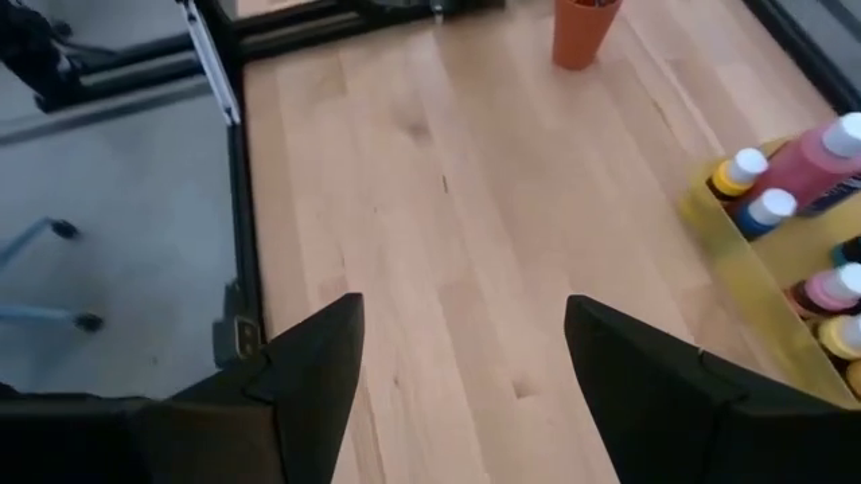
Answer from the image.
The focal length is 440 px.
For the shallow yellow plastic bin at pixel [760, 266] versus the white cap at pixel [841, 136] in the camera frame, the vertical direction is down.
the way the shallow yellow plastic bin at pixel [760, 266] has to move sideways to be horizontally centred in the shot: left.
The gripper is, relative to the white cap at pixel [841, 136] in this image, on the left.
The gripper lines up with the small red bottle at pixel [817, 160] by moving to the right.
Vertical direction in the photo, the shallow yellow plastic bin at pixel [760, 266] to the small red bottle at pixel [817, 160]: up.
